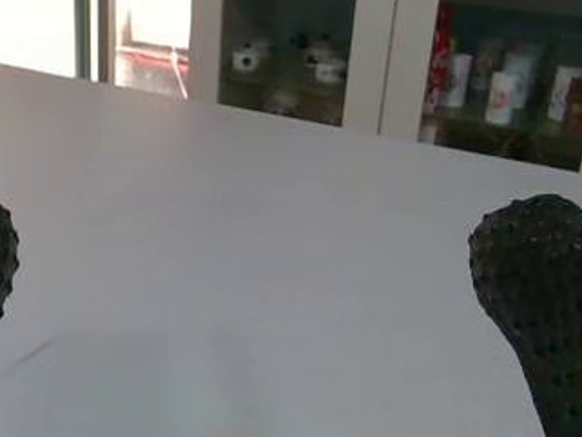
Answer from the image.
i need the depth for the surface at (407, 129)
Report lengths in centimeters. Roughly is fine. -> 111 cm
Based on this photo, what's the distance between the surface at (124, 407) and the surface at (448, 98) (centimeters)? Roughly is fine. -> 89 cm
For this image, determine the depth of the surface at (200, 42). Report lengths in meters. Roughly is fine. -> 1.18 m
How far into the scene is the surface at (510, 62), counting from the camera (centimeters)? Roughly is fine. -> 107 cm
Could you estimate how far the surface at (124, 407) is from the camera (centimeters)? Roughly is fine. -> 32 cm
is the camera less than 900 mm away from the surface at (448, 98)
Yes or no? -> no
